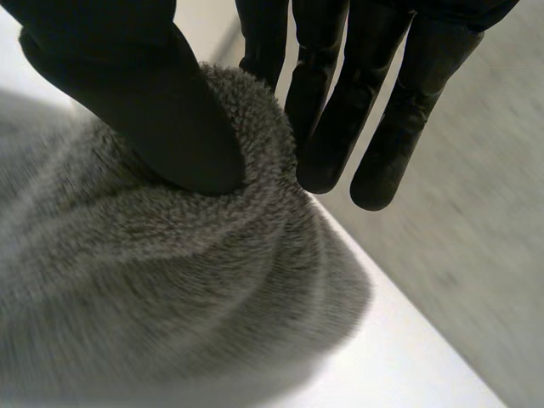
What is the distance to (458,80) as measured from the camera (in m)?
0.57

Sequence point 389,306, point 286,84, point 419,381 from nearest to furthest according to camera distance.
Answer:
point 419,381 < point 389,306 < point 286,84

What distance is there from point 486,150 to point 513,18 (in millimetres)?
213

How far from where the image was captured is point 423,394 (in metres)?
0.37

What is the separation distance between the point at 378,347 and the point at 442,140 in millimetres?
373

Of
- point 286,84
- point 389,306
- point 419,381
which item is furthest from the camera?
point 286,84

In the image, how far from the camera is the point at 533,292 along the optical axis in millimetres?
484

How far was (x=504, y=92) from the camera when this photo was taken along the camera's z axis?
1.726 ft

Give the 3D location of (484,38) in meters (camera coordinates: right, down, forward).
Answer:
(0.357, -0.269, 0.549)

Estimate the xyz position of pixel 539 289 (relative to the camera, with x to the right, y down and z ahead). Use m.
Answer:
(0.392, 0.128, 0.480)

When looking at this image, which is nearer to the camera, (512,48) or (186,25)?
(512,48)

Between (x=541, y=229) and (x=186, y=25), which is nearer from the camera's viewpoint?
(x=541, y=229)

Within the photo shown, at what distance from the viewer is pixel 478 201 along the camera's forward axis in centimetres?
53.4

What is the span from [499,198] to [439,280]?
16.1cm

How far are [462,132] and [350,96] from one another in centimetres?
52.1

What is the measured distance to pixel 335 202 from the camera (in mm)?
683

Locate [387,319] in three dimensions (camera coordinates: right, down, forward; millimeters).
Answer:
(164, 164, 462)

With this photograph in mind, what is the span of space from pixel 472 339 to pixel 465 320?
2.9 centimetres

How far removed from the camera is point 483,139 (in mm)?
538

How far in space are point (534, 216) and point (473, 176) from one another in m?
0.10

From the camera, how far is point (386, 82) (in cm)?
63.8

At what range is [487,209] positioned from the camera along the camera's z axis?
526mm

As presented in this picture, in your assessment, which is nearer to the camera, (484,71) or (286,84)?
(484,71)
